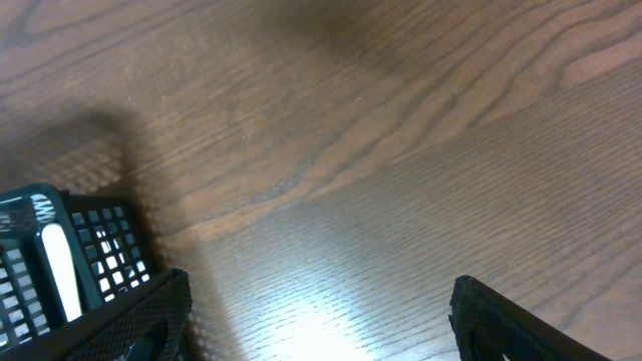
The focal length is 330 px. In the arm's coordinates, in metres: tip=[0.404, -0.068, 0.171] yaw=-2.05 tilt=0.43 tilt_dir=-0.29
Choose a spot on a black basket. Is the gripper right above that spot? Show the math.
Black basket: pixel (114, 265)
Where the gripper would land: (336, 219)
Gap right in the image ≈ -0.163 m
Gap up in the image ≈ -0.032 m
Image right, in the arm's axes = (cos(yaw), sin(yaw)) = (cos(-2.05), sin(-2.05)) = (-0.461, -0.887)
Image up, in the arm's axes = (-sin(yaw), cos(yaw)) = (0.887, -0.461)
Move = gap right * image right + gap up * image up = -0.163 * (-0.461, -0.887) + (-0.032) * (0.887, -0.461) = (0.047, 0.159) m
Goal = tip + move = (0.404, -0.068) + (0.047, 0.159) = (0.451, 0.091) m
Distance to move = sqrt(0.047^2 + 0.159^2) = 0.166 m
Lined up (within 0.02 m)? 0.166 >= 0.02, so no
